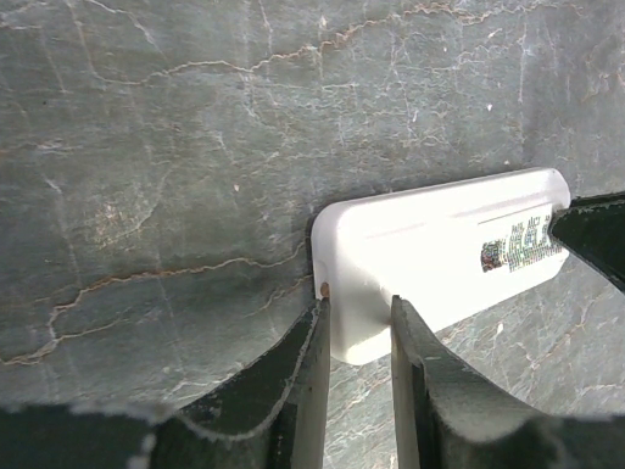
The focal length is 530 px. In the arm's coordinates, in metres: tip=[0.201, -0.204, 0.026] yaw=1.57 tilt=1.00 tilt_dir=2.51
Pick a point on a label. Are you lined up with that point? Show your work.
Label: pixel (519, 245)
Going straight down, the gripper lands at: (356, 314)
Error right in the picture ≈ 0.075 m
Error up in the picture ≈ 0.014 m
Picture right, in the arm's axes = (cos(yaw), sin(yaw)) = (cos(1.57), sin(1.57)) = (0.001, 1.000)
Picture up, in the arm's axes = (-sin(yaw), cos(yaw)) = (-1.000, 0.001)
Move = error right × picture right + error up × picture up = 0.075 × (0.001, 1.000) + 0.014 × (-1.000, 0.001) = (-0.014, 0.075) m
New position = tip + move = (0.201, -0.204) + (-0.014, 0.075) = (0.187, -0.129) m
Distance to move = √((-0.014)² + 0.075²) = 0.076 m
Lined up (within 0.02 m)? 0.076 ≥ 0.02, so no
